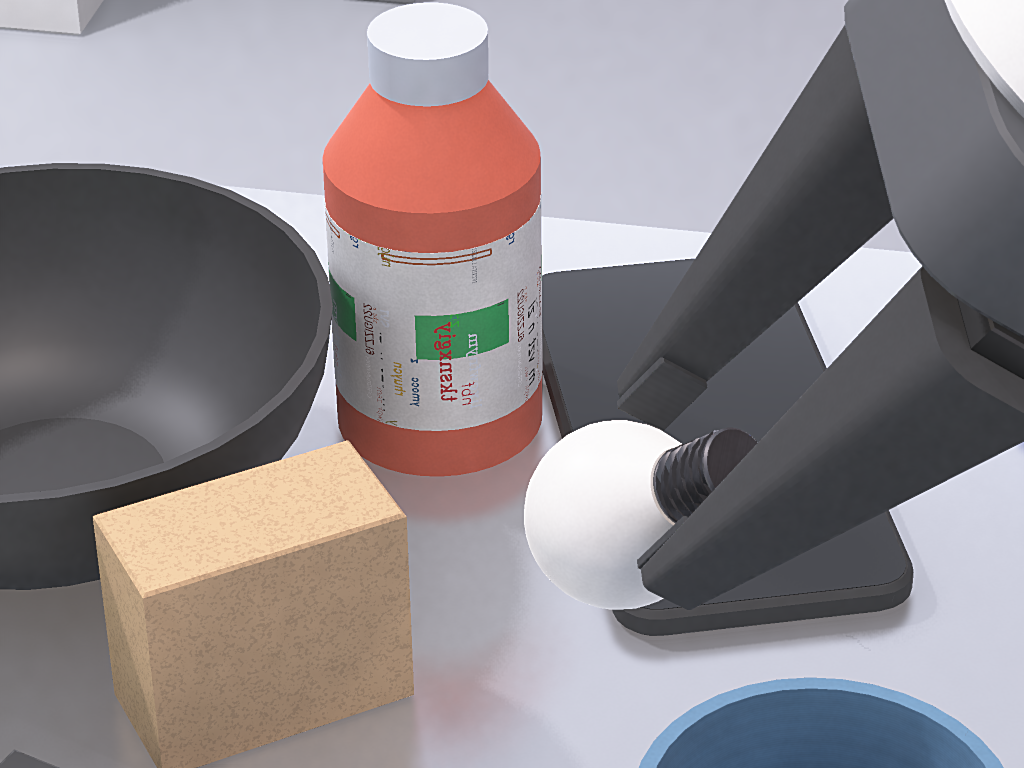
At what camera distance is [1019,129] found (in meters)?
0.473

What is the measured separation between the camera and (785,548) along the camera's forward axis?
1.722 ft

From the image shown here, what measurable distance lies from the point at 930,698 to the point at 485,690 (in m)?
0.106

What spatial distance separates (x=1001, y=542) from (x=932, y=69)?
0.254 m

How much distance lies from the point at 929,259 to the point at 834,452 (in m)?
0.042

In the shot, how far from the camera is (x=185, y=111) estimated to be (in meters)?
2.397

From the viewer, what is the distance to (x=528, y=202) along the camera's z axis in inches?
28.23

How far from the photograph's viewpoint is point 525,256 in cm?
72.4

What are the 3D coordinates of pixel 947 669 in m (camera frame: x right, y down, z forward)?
(0.105, 0.069, 0.683)

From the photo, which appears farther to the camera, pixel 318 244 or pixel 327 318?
pixel 318 244

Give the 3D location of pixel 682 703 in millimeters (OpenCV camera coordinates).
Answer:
(41, 76, 674)

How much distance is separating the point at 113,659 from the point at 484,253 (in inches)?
5.44

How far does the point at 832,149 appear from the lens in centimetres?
54.4

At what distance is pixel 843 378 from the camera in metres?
0.503

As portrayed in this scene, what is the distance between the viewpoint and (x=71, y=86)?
7.988 feet

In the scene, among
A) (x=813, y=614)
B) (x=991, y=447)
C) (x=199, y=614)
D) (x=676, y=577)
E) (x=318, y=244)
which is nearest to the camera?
(x=991, y=447)

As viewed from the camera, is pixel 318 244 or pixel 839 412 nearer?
pixel 839 412
